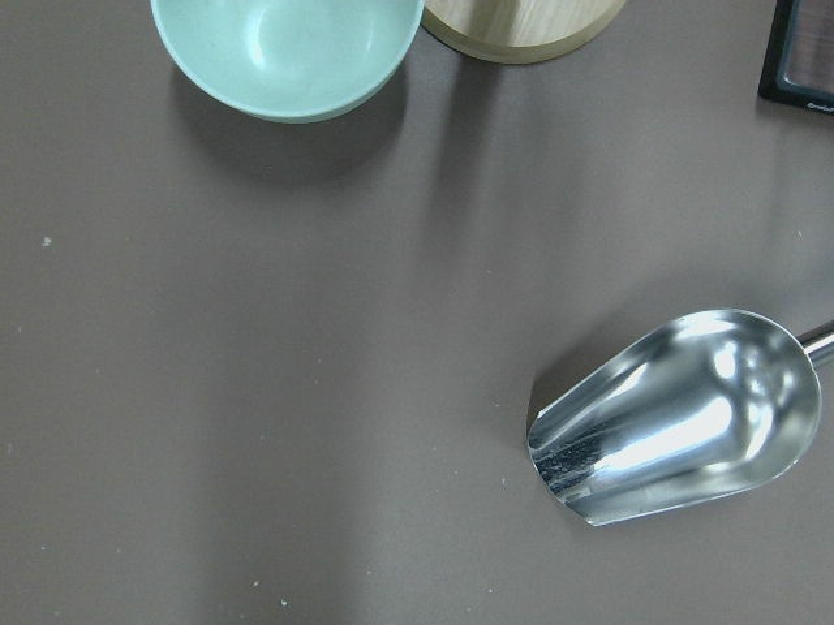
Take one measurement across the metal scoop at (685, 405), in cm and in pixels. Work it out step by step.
Physical size ≈ 9.6 cm
Edge pixels: (665, 324), (709, 499)
Size in the image = √((709 - 665)² + (499 - 324)²) = 180 px
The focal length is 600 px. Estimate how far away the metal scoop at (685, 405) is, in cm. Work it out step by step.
Distance from the camera = focal length · physical size / size in the image = 600 · 9.6 / 180 = 32.0 cm
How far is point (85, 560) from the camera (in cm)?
34.2
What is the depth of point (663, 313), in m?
0.347
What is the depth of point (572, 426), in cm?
33.1
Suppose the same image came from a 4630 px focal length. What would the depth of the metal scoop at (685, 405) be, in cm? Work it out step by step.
Distance from the camera = focal length · physical size / size in the image = 4630 · 9.6 / 180 = 246.9 cm
